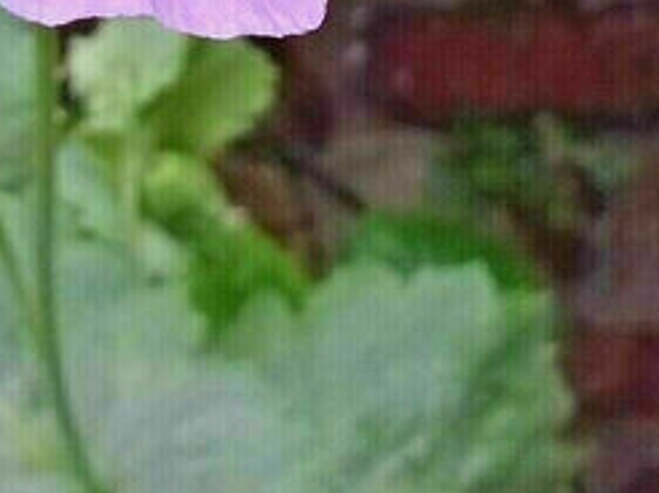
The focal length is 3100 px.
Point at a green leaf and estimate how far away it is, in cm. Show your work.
Position in the image: (427, 389)
Opposite edges: (253, 306), (577, 459)
Apparent size = √((577 - 253)² + (459 - 306)²) = 358 px
Real size ≈ 5.2 cm
Distance = focal length × real size / apparent size = 3100 × 5.2 / 358 = 45.0 cm
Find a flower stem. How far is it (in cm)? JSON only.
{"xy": [46, 271], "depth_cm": 37.5}
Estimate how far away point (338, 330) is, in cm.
44.5
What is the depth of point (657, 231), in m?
0.55
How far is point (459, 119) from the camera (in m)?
0.54
